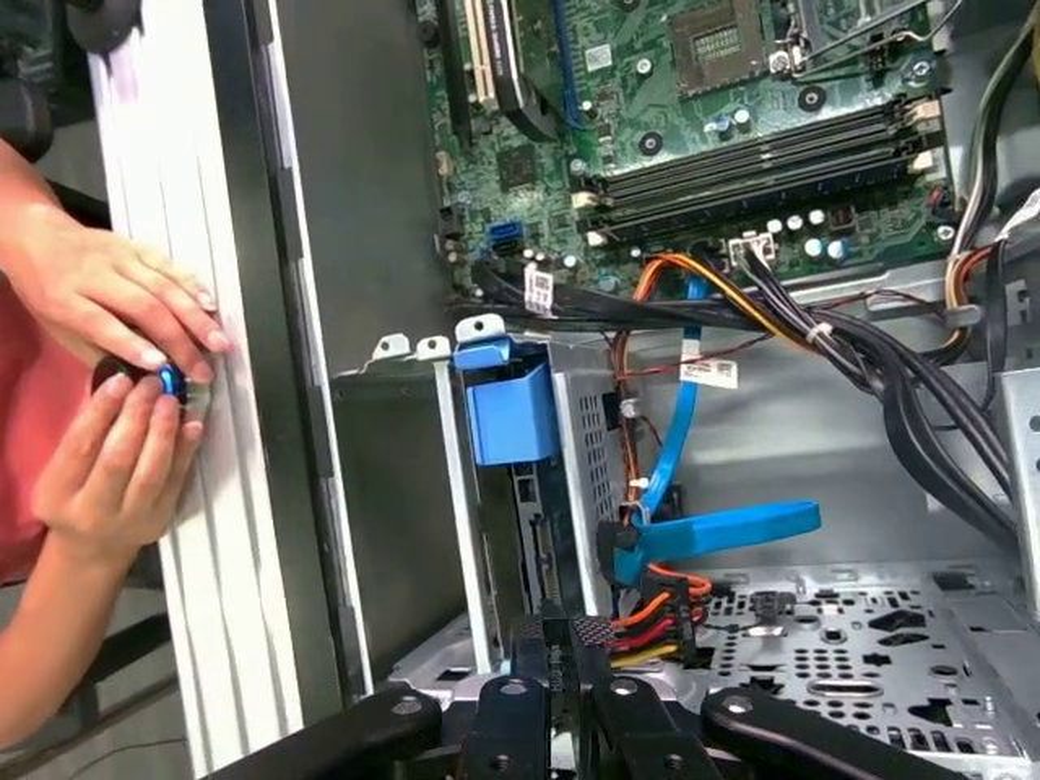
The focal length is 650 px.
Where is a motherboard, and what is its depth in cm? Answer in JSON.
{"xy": [611, 134], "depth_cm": 33.3}
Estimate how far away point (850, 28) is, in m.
0.288
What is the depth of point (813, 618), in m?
0.281
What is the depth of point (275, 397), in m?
0.222
